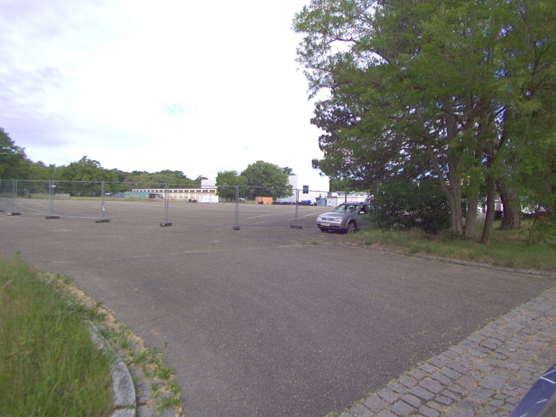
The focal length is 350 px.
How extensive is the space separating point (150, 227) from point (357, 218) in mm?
9414

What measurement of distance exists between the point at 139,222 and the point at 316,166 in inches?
408

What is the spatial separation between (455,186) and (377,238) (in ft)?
10.5

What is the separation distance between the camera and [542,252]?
33.8 ft

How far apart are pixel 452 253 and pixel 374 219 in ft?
14.6

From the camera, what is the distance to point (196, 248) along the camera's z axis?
9945 mm

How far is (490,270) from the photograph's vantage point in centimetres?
841

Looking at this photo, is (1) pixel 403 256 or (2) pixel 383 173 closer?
(1) pixel 403 256

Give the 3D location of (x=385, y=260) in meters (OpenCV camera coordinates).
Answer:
(2.79, 1.29, 9.15)

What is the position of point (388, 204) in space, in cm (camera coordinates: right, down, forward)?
(449, -16, 1438)

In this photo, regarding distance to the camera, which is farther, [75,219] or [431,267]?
[75,219]

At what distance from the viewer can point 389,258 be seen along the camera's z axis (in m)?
9.48

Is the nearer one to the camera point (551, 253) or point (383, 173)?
point (551, 253)

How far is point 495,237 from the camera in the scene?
1495 centimetres

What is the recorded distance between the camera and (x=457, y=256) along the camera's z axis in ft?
32.2

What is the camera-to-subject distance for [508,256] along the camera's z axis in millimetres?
9399

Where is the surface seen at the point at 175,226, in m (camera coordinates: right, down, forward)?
(-4.71, 0.81, 15.95)

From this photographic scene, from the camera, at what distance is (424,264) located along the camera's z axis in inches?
349

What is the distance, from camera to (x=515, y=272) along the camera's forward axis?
27.9 ft

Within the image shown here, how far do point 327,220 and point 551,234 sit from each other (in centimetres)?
931

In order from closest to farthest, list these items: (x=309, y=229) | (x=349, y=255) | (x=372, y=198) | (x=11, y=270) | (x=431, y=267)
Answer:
(x=11, y=270), (x=431, y=267), (x=349, y=255), (x=372, y=198), (x=309, y=229)

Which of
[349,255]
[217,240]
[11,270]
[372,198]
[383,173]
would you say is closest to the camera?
[11,270]

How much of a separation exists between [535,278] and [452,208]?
15.4 ft
